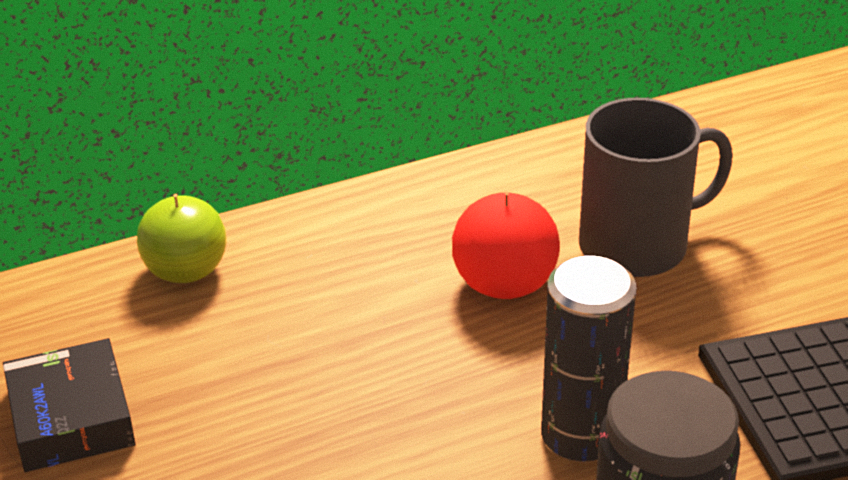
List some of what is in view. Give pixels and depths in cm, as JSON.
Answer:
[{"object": "can", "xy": [584, 352], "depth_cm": 91.6}, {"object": "jar", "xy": [669, 430], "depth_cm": 82.5}]

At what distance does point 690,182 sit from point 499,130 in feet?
2.13

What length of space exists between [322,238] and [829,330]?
382mm

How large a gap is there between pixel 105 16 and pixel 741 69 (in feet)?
2.59

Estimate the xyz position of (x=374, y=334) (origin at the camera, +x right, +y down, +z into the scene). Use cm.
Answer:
(-3.5, 6.7, 107.9)

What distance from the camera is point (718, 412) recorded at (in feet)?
2.74

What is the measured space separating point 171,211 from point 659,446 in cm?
43.8

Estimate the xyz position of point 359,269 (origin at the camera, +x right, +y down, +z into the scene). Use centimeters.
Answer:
(-4.8, 2.2, 113.7)

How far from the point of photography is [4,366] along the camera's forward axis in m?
1.02

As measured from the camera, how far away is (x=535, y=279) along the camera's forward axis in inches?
42.34

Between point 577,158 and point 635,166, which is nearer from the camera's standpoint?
point 635,166

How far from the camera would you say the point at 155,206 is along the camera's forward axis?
110.9 centimetres

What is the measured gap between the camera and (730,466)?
82.9 cm

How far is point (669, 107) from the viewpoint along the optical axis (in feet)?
3.67

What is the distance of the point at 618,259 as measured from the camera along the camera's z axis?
111.9cm

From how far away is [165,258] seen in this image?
1.09m

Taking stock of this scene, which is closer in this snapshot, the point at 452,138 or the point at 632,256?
the point at 632,256

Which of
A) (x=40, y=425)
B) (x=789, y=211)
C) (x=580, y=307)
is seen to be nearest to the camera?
(x=580, y=307)
